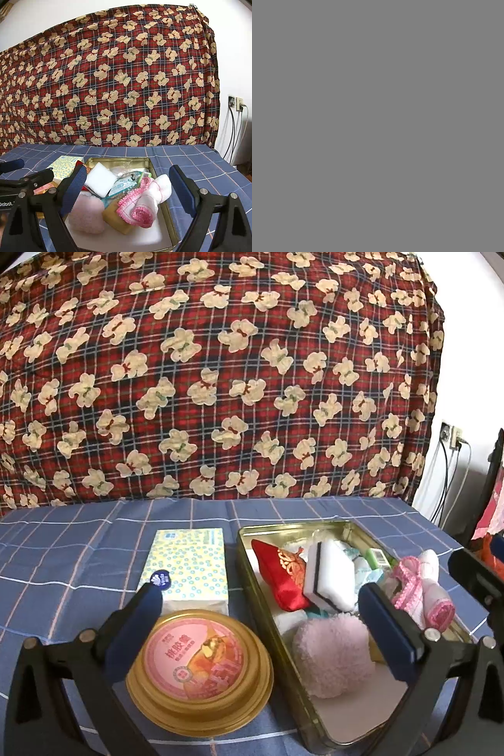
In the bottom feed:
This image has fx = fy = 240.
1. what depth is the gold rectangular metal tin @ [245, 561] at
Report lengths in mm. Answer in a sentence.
Looking through the camera, the gold rectangular metal tin @ [245, 561] is about 270 millimeters away.
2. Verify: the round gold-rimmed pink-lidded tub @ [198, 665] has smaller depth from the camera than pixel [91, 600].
yep
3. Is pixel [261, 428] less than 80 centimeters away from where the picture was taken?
yep
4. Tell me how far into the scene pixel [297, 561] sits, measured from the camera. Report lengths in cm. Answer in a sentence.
Pixel [297, 561] appears at a camera distance of 21.4 centimeters.
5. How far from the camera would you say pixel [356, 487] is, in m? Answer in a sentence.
The range from the camera to pixel [356, 487] is 0.627 meters.
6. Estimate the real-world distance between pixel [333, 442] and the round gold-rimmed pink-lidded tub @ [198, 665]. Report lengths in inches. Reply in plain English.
Straight-line distance, pixel [333, 442] to the round gold-rimmed pink-lidded tub @ [198, 665]: 21.7 inches.
